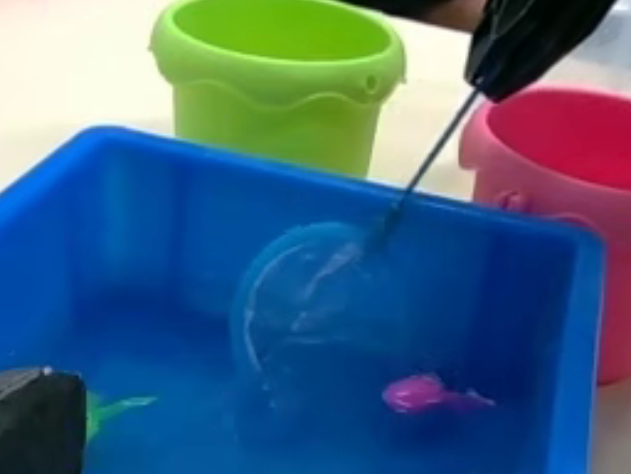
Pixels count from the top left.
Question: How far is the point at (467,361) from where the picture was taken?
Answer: 13.3in

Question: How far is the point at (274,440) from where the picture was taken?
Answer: 12.7in

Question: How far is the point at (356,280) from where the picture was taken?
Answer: 13.5in

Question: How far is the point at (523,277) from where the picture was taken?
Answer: 12.8in

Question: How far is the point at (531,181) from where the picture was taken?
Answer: 13.4in

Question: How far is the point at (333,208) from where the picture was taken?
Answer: 13.3in

